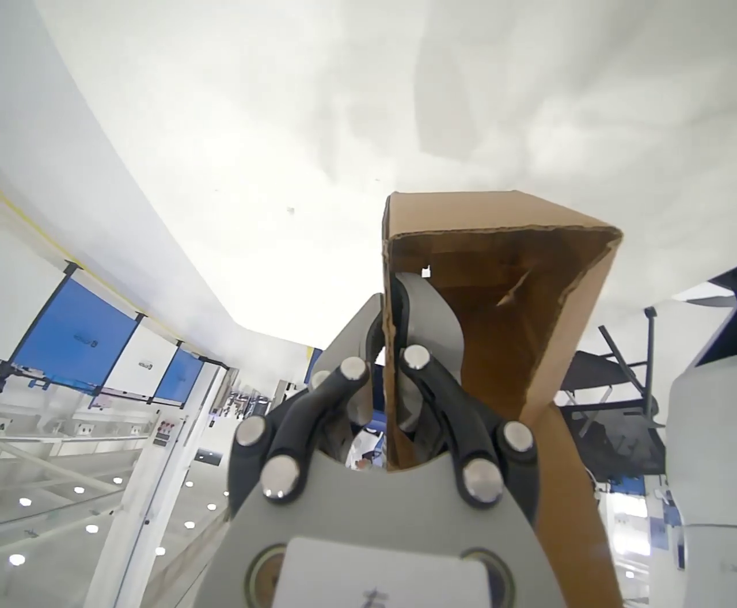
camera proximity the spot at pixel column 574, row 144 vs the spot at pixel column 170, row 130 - The spot at pixel column 574, row 144
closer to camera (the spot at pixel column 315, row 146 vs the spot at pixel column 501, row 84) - The spot at pixel column 501, row 84
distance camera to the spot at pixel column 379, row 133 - 19 cm
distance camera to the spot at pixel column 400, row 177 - 22 cm
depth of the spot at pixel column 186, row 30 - 15 cm
